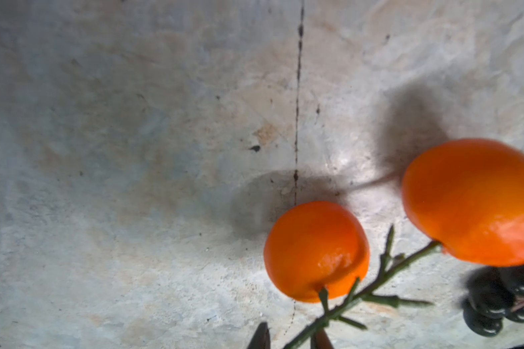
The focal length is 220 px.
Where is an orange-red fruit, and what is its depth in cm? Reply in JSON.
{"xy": [317, 245], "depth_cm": 7.7}
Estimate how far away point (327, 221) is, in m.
0.080
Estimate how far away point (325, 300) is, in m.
0.078
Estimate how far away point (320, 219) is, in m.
0.080
